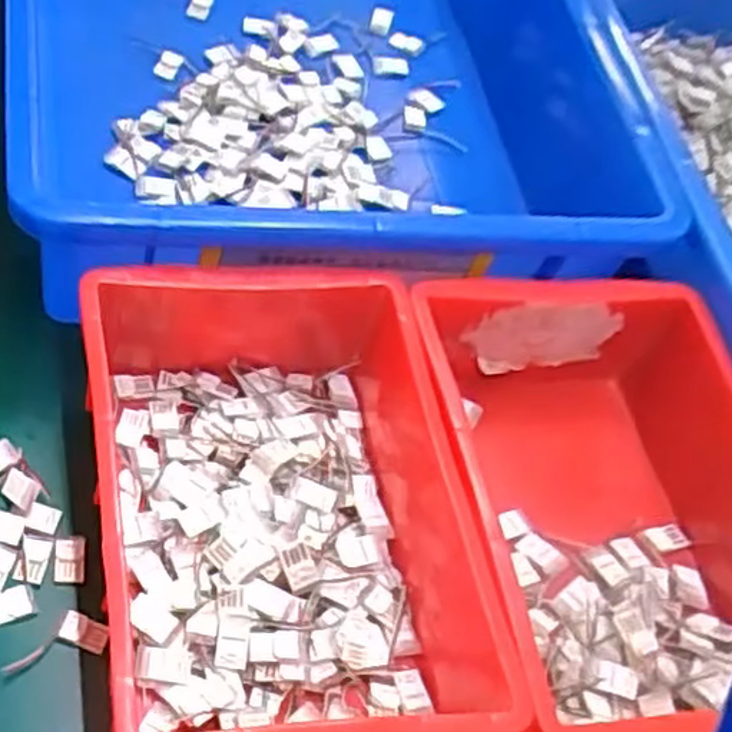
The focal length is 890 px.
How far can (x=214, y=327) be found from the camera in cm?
38.2

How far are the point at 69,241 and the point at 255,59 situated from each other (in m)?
0.21

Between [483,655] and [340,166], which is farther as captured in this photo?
[340,166]

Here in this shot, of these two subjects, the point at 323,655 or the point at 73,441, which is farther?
the point at 73,441

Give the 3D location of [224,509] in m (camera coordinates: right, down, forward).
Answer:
(-0.054, 0.055, 0.341)

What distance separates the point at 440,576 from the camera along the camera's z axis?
0.36 m

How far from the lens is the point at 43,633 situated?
0.30 metres

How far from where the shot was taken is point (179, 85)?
480mm

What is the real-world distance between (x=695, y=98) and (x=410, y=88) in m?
0.15

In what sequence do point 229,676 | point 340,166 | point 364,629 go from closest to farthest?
1. point 229,676
2. point 364,629
3. point 340,166

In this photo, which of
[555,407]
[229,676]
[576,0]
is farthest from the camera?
[576,0]

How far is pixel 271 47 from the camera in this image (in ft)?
1.69

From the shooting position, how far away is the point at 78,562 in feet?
1.06

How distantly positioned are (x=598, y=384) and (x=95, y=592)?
0.25 meters

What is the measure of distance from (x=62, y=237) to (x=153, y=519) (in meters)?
0.11

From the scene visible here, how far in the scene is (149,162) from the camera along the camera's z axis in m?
0.45

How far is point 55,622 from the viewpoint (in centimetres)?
30.5

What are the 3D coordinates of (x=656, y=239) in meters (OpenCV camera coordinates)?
(0.114, -0.046, 0.418)

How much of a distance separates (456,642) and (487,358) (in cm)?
13.1

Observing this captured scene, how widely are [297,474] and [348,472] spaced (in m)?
0.02

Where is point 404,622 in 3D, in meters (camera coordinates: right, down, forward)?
(0.016, 0.098, 0.342)

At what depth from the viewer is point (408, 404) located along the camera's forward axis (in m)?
0.40
